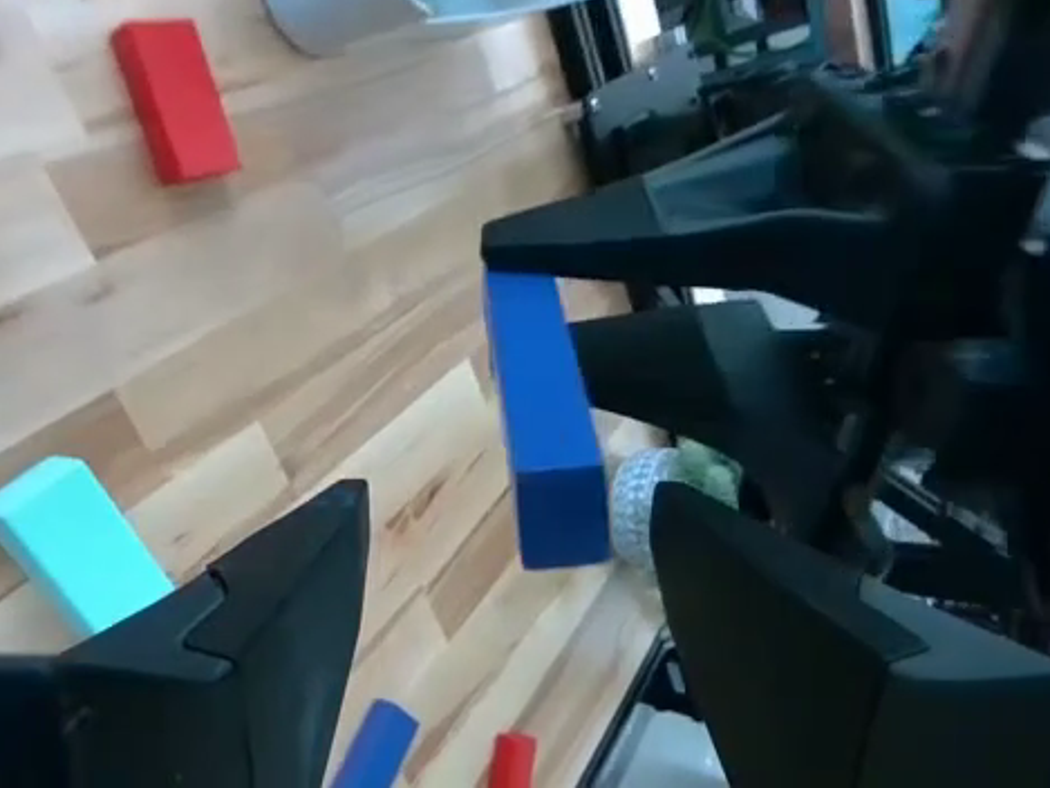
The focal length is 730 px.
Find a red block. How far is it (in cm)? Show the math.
Position in the image: (162, 59)
Opposite edges: (137, 111), (213, 85)
Span in pixels = sqrt((213 - 137)^2 + (111 - 85)^2) = 80 px
Physical span: about 3.2 cm
Distance = focal length * physical span / span in pixels = 730 * 3.2 / 80 = 29.2 cm
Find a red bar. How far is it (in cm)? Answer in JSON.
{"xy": [513, 753], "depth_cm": 44.8}
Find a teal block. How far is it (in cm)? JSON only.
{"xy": [57, 522], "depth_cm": 23.8}
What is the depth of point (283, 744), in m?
0.07
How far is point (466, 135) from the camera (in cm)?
44.3
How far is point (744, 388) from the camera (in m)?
0.18
